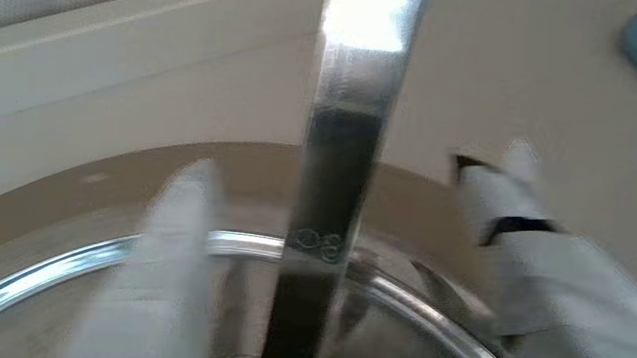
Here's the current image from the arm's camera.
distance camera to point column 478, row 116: 18 centimetres
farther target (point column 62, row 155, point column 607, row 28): Point column 607, row 28
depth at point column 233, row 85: 18 centimetres
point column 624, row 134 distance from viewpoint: 18 centimetres
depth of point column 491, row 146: 17 centimetres
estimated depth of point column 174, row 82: 18 centimetres
